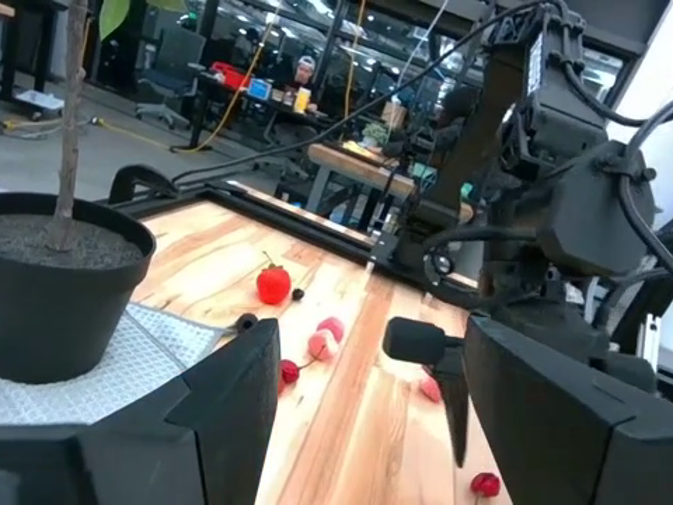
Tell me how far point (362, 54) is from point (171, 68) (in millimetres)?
1892

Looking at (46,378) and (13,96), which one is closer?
(46,378)

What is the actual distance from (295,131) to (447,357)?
394.6cm

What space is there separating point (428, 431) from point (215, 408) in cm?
38.9

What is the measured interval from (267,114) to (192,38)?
3.511 feet

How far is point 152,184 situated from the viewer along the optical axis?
0.678 meters

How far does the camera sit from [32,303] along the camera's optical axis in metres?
0.263

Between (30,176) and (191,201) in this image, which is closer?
(191,201)

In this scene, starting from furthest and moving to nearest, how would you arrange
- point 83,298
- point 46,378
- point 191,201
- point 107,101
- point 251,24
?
point 107,101, point 251,24, point 191,201, point 46,378, point 83,298

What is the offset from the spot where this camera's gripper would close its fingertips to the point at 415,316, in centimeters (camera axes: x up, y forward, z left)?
(-7.1, 54.1, -10.5)

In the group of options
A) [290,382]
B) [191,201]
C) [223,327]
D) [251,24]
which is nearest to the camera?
[290,382]

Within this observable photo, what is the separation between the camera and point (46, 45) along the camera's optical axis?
3478mm

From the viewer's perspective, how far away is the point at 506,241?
1.088ft

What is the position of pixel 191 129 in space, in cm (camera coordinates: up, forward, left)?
(121.0, 445.1, 143.3)

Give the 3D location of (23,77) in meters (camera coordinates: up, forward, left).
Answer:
(1.418, 3.608, 2.545)

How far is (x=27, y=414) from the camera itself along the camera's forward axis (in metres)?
0.271

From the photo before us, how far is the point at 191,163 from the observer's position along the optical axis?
12.801 ft

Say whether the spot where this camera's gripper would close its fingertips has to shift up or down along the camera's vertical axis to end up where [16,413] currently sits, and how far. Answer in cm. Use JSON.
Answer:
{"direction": "down", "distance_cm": 7.8}

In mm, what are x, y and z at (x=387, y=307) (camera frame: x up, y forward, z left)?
(-78, 641, -72)

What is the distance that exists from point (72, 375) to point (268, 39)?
4.474 m

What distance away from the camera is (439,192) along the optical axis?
0.690 meters

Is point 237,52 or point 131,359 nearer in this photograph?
point 131,359

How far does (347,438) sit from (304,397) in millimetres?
51

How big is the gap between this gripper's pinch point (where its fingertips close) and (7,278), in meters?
0.242

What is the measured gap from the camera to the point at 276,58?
166.84 inches

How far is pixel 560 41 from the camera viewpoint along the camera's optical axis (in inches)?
16.71

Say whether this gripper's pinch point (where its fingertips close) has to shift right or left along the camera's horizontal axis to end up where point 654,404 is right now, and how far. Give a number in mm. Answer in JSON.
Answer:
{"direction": "right", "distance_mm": 37}
